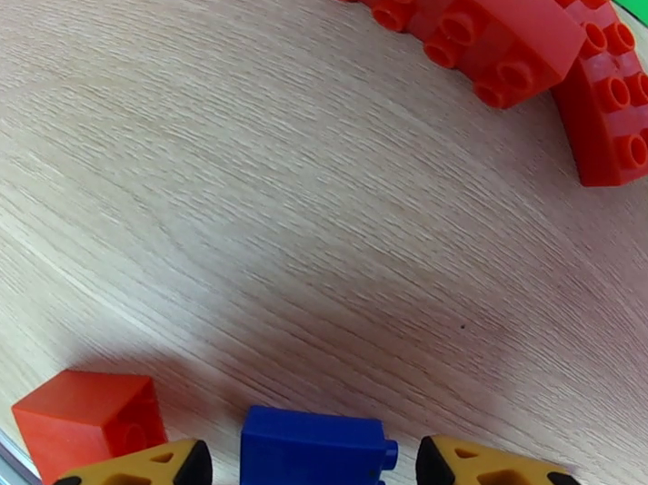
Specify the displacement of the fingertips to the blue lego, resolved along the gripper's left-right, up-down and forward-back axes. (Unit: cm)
0.1 to the left / 0.3 down / 0.1 back
